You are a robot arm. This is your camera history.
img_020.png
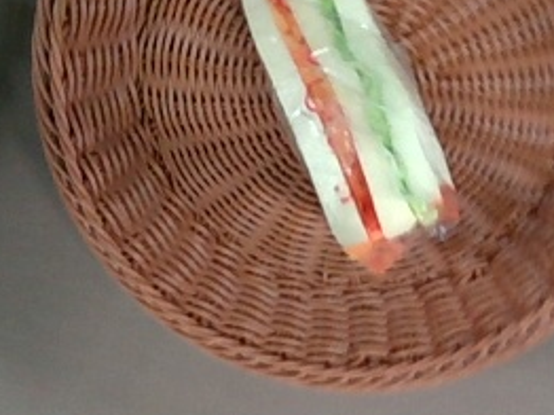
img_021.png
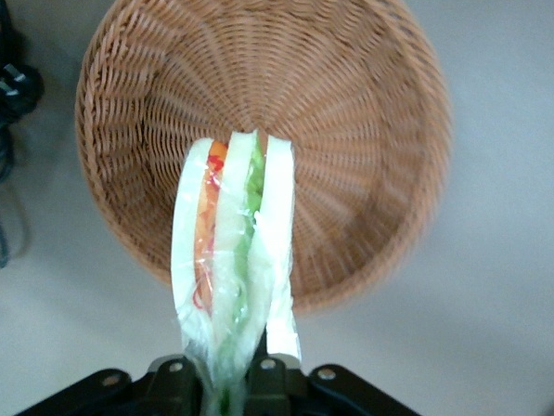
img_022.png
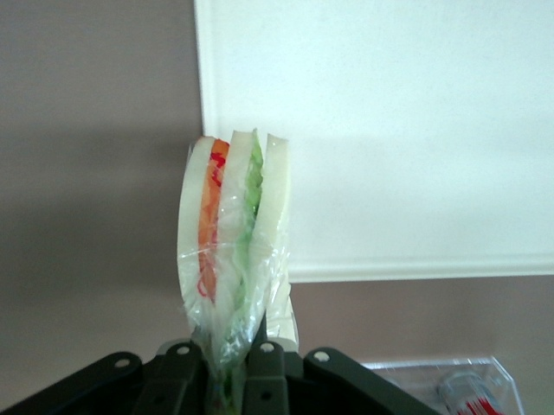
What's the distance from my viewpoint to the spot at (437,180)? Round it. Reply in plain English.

I'd estimate 31 cm.

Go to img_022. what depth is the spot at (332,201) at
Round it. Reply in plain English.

31 cm from the camera.

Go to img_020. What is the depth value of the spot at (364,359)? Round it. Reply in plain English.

43 cm, roughly.

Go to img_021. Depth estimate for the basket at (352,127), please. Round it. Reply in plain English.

The camera is 31 cm from the basket at (352,127).

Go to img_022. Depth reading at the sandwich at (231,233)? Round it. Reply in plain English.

Its depth is about 13 cm.

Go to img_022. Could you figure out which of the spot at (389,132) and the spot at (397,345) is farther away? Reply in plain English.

Farther: the spot at (397,345)

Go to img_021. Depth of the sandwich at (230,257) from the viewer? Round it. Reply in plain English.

13 cm.

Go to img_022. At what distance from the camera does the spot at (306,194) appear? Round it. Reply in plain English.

Estimated at 31 cm.

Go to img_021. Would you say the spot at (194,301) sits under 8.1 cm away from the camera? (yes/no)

No

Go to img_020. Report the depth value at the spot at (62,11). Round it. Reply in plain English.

Looks like 38 cm.

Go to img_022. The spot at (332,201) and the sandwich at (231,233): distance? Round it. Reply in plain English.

It comes to 19 cm.

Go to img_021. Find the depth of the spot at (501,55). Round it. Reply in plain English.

The camera is 28 cm from the spot at (501,55).

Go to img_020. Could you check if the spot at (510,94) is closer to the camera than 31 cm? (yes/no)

No

